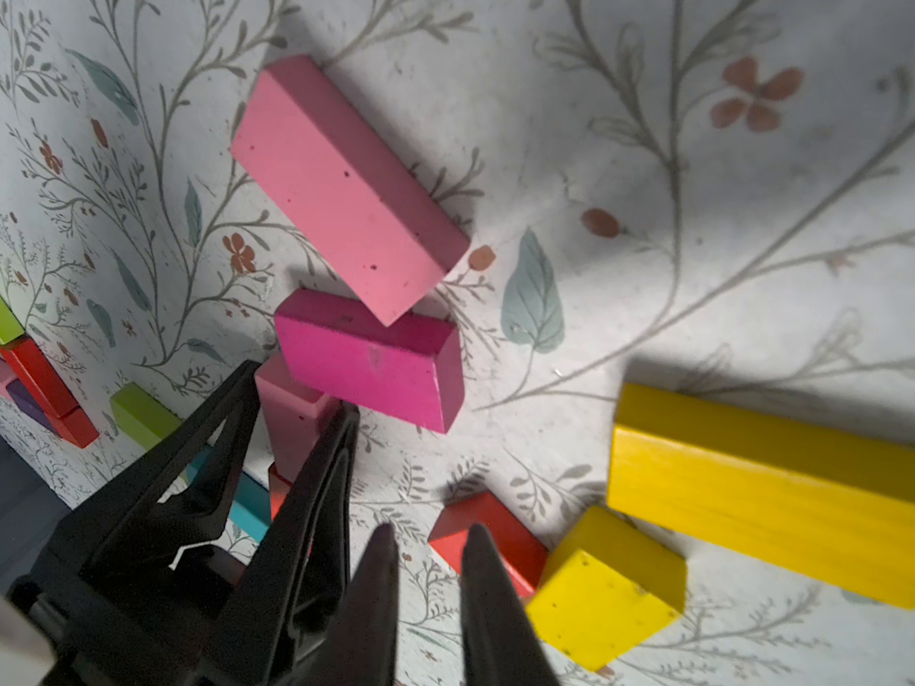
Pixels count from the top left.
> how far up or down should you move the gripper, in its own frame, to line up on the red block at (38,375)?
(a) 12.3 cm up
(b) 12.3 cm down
(b)
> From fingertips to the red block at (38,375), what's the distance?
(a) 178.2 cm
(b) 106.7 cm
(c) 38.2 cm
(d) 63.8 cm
(c)
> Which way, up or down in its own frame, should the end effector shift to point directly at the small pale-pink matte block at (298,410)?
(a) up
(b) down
(b)
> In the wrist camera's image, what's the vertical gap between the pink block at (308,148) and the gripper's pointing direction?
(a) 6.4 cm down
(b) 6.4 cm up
(b)
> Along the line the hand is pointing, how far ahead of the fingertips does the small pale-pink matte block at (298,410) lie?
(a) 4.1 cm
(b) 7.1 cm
(b)
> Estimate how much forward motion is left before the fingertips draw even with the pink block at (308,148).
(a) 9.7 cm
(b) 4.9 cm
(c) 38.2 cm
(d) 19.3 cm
(b)
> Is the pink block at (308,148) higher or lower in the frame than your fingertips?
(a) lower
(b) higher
(b)
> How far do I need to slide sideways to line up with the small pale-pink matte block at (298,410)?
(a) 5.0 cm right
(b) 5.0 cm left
(b)
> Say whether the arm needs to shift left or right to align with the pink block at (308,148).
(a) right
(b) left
(b)
